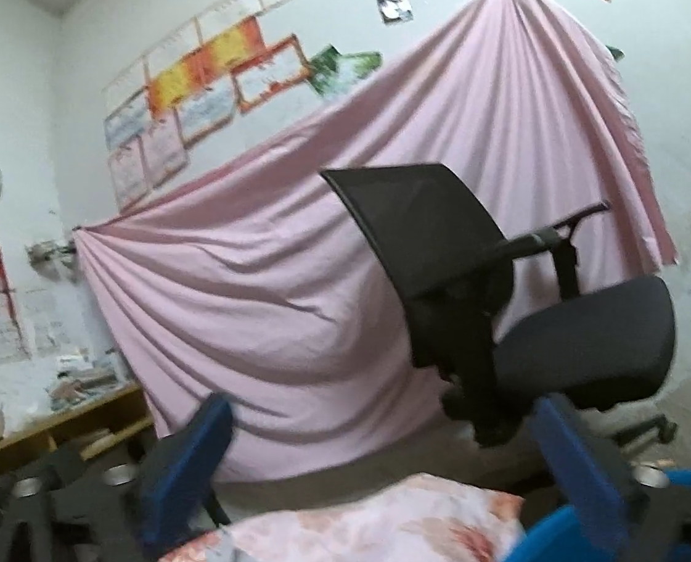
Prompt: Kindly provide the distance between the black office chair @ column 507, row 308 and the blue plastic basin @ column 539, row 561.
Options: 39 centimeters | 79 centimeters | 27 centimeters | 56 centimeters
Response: 79 centimeters

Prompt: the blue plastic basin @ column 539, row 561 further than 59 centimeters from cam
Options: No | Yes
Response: No

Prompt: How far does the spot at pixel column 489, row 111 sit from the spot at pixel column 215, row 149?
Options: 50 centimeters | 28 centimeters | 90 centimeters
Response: 90 centimeters

